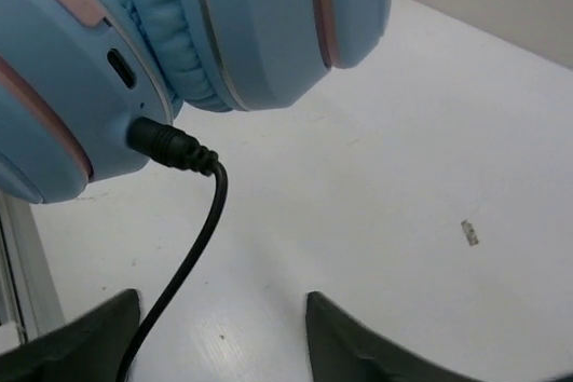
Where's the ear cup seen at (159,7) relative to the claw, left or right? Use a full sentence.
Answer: Relative to the end effector, the ear cup seen at (159,7) falls on the left.
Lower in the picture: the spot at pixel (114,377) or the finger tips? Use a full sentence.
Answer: In the picture, the spot at pixel (114,377) appears lower than the finger tips.
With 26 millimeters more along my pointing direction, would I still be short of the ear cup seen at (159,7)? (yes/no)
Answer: No
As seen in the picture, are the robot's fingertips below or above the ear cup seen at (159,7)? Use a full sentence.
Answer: In the picture, the robot's fingertips are below the ear cup seen at (159,7).
